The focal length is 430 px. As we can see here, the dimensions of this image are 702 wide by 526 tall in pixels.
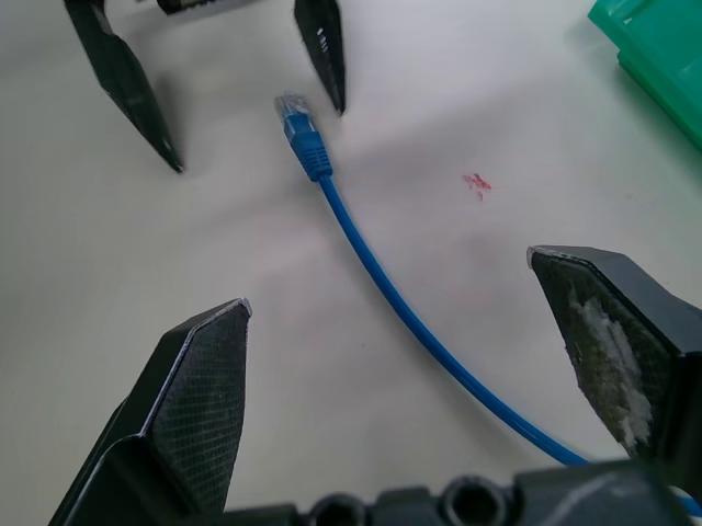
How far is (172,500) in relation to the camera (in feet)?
0.210

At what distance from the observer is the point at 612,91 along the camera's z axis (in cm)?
18.7

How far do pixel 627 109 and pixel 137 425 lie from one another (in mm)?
216

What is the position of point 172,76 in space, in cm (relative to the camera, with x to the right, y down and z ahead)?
(-7.6, -8.3, 19.0)

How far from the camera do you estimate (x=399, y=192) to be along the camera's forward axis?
17.0 centimetres

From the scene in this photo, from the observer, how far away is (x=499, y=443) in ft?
0.444

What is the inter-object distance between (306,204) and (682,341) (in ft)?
0.431

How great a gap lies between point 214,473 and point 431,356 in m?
0.089

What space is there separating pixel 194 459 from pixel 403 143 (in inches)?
5.68

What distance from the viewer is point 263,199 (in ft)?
0.560

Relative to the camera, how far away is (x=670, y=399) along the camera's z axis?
0.060 meters

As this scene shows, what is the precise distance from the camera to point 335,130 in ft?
0.593

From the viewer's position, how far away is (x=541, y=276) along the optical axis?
0.100 meters

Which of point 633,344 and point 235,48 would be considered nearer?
point 633,344

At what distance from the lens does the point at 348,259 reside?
0.527 ft

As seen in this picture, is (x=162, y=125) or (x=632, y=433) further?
(x=162, y=125)

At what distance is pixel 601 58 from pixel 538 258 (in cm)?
14.8

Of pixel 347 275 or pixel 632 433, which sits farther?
pixel 347 275

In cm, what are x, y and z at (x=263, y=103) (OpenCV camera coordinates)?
(-3.5, -6.9, 18.6)

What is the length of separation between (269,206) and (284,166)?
1.9cm

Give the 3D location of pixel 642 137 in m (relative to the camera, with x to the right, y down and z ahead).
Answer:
(0.126, -0.053, 0.181)
